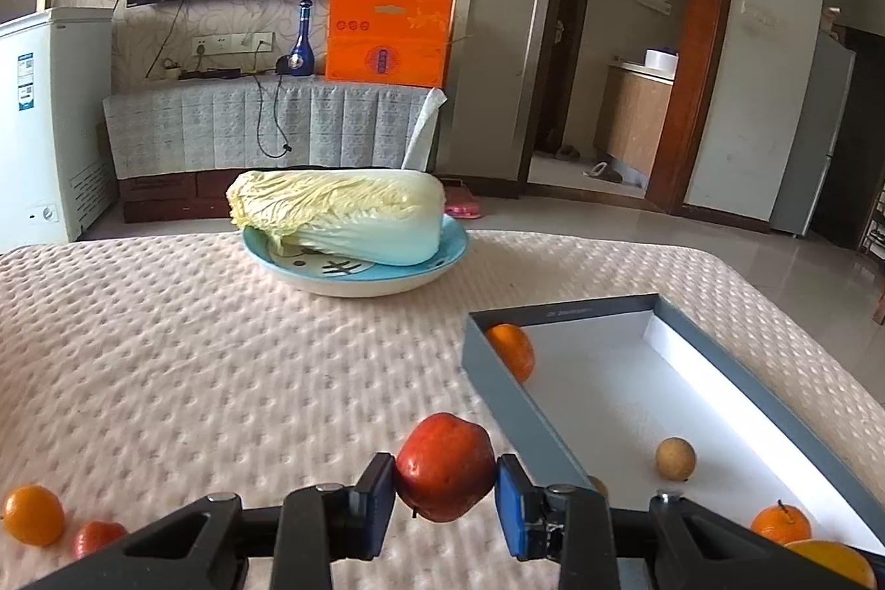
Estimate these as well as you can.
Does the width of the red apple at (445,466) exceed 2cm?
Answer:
yes
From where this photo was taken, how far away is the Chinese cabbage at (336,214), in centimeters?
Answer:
38.2cm
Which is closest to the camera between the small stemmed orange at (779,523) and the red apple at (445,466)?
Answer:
the red apple
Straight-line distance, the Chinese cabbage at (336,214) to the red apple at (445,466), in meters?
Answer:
0.299m
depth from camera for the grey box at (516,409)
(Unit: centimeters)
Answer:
25.8cm
